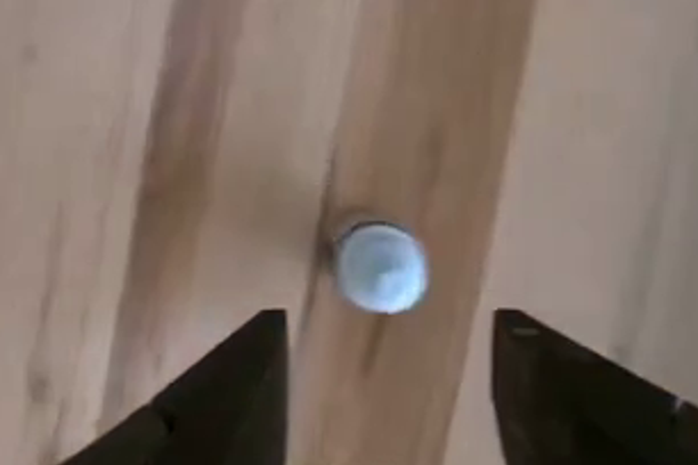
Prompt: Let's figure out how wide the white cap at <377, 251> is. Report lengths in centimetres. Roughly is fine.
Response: about 2 centimetres

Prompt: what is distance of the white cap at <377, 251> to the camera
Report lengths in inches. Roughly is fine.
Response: about 6 inches

